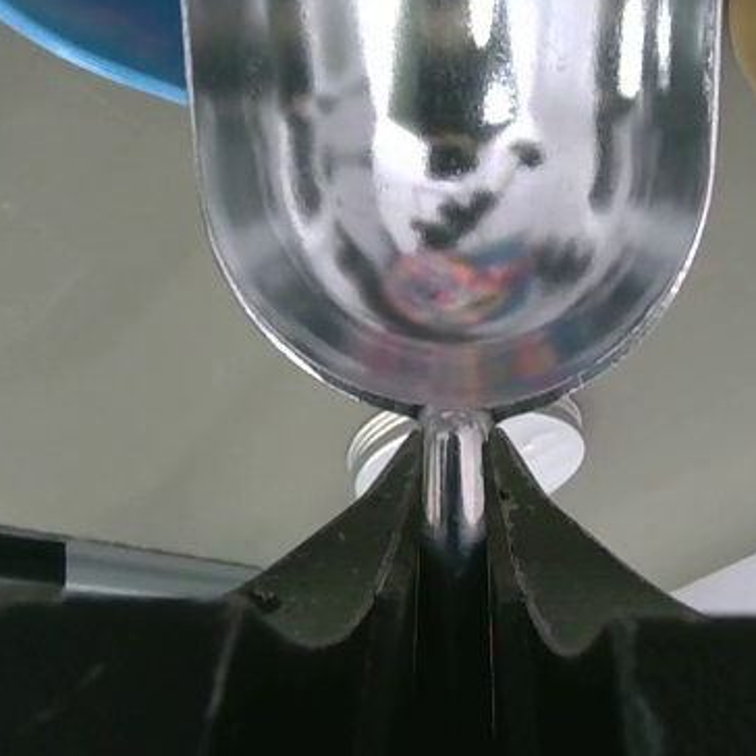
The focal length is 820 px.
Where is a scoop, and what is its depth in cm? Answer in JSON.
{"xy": [451, 28], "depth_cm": 9.7}
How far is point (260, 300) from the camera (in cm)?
10.1
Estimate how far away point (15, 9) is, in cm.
10.2
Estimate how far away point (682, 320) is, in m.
0.262
